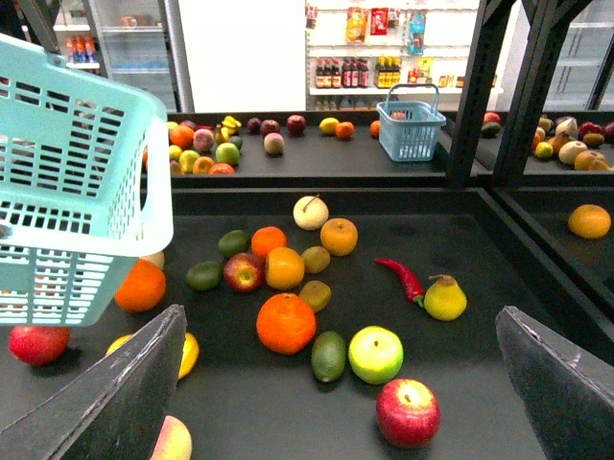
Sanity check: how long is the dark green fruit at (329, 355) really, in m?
0.079 m.
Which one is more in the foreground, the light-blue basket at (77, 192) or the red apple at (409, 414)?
The red apple.
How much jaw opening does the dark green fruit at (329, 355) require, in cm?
5.3 cm.
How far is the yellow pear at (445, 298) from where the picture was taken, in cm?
67.8 cm.
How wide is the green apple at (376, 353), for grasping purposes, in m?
0.081 m.
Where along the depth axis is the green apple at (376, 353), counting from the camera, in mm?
562 mm.
